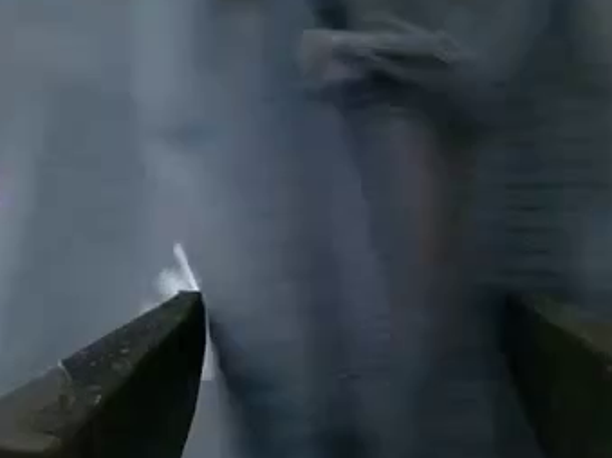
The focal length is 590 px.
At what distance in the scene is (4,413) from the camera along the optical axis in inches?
2.41

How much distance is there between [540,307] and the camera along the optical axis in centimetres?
9.4

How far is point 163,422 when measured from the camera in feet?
0.27

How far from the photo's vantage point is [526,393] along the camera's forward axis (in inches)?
3.83

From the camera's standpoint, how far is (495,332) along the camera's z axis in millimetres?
114

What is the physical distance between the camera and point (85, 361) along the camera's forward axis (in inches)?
2.91
